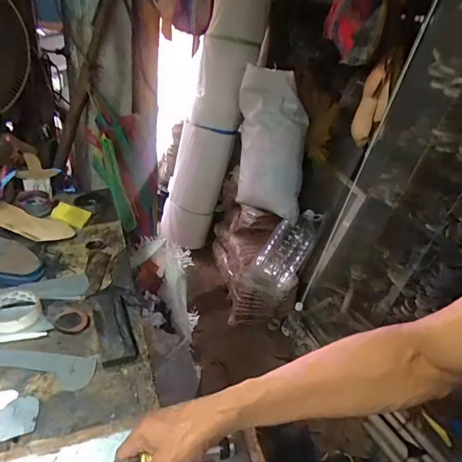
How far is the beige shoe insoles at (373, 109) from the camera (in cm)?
149.7
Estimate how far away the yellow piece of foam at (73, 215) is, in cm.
95.2
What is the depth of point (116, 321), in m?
0.657
